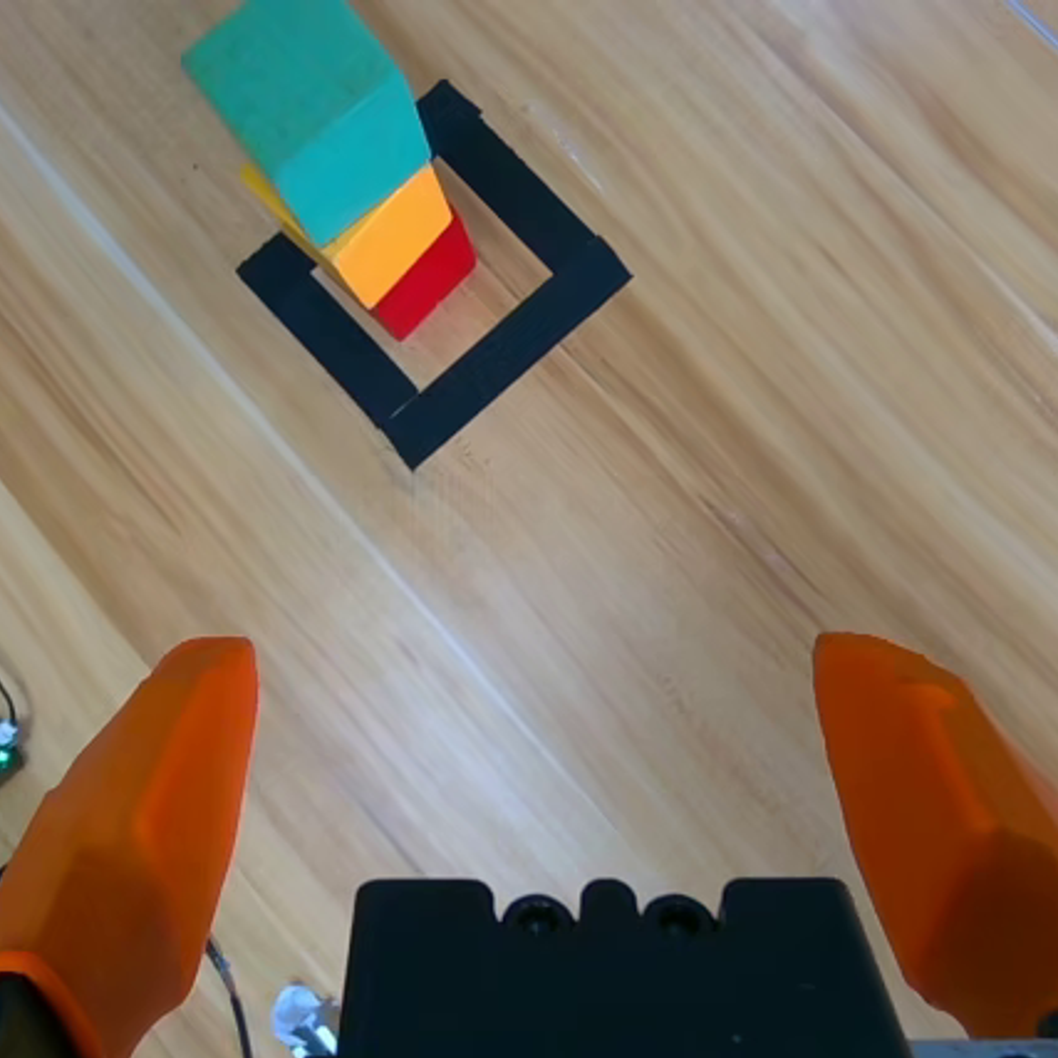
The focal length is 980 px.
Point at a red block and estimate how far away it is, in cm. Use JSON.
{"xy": [444, 261], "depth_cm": 32.1}
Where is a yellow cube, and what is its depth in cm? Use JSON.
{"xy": [375, 253], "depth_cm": 28.3}
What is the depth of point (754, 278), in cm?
33.2
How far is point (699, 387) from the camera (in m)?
0.33
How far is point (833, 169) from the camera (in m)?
0.33
